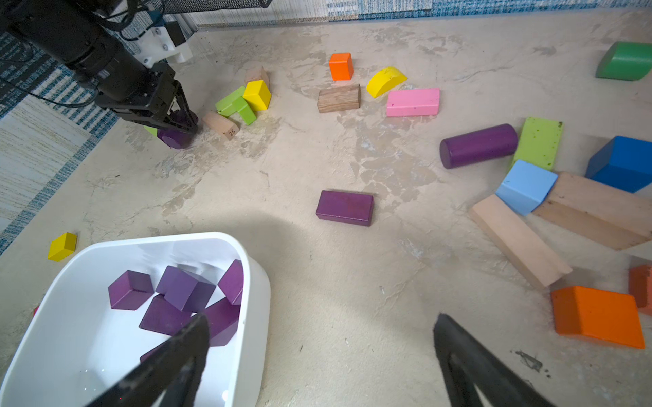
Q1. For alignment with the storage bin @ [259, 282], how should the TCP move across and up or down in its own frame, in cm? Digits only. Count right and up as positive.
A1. -5.7, -6.4

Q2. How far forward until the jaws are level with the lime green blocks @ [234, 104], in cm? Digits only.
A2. 32.2

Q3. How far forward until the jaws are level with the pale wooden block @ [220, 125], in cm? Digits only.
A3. 32.1

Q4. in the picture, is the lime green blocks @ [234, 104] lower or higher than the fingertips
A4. higher

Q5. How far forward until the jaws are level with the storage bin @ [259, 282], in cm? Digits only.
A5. 9.1

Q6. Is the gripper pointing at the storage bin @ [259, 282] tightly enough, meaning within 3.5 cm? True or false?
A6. false

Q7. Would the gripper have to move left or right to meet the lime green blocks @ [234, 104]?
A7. left

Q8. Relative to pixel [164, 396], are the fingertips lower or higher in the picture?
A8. higher

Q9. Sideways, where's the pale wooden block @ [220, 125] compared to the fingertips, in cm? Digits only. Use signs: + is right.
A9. -16.9

